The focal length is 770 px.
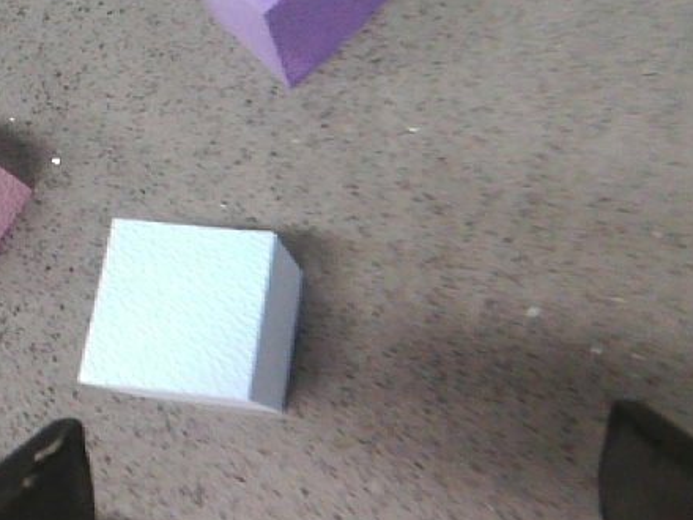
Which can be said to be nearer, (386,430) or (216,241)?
(216,241)

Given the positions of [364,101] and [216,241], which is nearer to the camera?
[216,241]

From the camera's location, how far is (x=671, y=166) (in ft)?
1.07

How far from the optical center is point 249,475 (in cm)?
30.9

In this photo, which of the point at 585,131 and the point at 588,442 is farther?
the point at 585,131

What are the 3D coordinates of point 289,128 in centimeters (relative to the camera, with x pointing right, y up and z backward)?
(-2.6, 5.9, -34.7)

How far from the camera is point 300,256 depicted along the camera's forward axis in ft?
1.08

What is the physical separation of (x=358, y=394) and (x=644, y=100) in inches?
6.89

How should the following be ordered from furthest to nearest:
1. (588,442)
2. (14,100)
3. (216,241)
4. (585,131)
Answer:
(14,100) > (585,131) > (588,442) > (216,241)

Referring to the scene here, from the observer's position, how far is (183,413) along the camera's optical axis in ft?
1.04

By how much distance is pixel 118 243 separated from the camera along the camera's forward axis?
273 mm

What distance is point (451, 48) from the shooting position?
350 millimetres

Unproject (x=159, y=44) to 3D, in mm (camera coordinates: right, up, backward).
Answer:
(-87, 101, -364)

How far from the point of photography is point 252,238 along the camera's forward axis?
26.8cm

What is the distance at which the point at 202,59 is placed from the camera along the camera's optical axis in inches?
14.15

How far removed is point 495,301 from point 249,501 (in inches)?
4.99

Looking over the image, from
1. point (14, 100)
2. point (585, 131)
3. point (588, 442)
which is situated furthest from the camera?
point (14, 100)

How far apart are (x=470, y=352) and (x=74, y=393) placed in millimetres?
165

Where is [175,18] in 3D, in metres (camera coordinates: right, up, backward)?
(-0.081, 0.114, -0.367)

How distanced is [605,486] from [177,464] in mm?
229

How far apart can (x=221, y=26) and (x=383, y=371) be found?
0.583 feet

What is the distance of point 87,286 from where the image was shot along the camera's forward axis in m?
0.34
